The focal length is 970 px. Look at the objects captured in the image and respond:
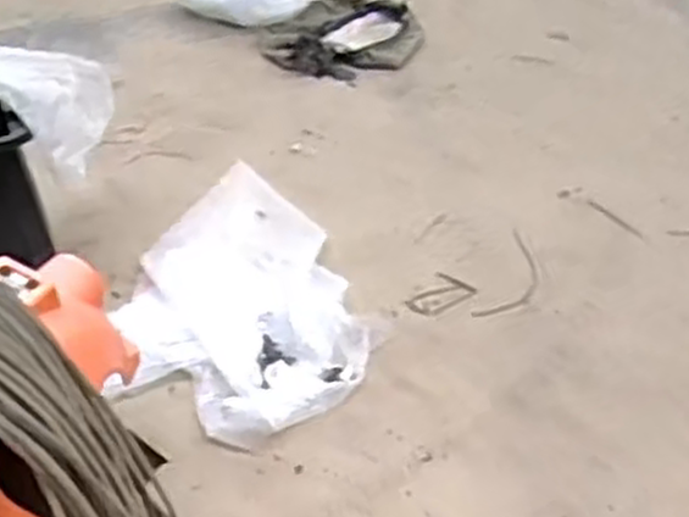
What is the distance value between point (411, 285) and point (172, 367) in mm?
333

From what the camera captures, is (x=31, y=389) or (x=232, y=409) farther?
(x=232, y=409)

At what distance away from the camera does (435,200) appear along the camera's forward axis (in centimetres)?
143.8

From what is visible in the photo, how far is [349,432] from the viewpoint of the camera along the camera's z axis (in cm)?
110.3

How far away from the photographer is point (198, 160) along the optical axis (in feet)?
5.265

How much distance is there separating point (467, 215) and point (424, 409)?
0.368m

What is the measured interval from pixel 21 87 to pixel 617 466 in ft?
2.621

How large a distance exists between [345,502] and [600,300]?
438 mm

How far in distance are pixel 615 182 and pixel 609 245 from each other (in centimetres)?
13.6

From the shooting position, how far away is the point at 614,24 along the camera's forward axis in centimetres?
180.4

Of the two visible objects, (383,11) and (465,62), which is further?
(383,11)

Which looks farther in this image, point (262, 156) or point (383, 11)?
point (383, 11)

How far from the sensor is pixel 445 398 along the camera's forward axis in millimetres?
1141

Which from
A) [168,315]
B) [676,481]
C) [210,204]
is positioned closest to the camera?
[676,481]

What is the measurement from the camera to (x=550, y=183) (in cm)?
143.3

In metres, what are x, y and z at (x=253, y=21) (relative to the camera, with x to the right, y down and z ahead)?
(-0.182, -0.471, 1.918)

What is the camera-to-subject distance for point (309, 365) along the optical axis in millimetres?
1179

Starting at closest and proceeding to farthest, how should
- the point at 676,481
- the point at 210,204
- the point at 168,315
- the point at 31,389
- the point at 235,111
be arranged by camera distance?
the point at 31,389, the point at 676,481, the point at 168,315, the point at 210,204, the point at 235,111

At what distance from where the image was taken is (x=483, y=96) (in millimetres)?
1622

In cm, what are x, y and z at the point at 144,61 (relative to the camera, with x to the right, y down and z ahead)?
(-39.1, -38.5, 187.7)

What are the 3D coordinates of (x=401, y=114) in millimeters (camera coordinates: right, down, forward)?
(94, -239, 1613)

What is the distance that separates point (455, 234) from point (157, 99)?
67.1cm

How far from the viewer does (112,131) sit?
1.662 m
